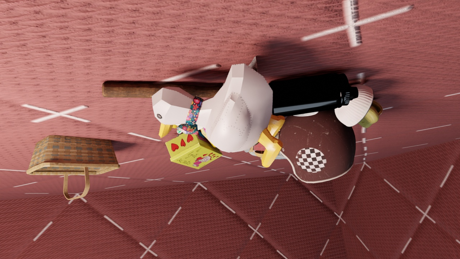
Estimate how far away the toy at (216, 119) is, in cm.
64.8
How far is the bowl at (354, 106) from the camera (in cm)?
88.3
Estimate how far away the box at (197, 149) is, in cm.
119.5
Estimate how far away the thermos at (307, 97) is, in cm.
79.0
